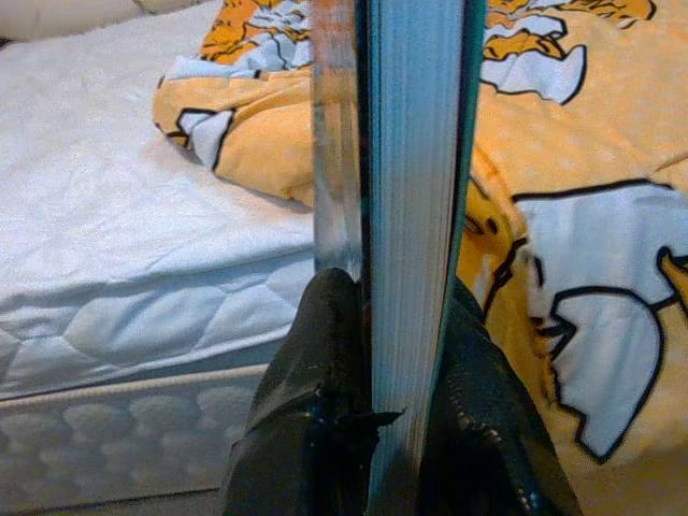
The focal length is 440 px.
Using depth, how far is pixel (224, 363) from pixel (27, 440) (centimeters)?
23.4cm
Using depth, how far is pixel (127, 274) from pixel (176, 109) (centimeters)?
19.1cm
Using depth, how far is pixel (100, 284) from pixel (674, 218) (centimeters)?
45.0cm
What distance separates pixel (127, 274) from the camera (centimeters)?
37.1cm
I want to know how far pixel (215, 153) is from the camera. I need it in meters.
0.429m
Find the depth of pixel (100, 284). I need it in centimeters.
37.2cm
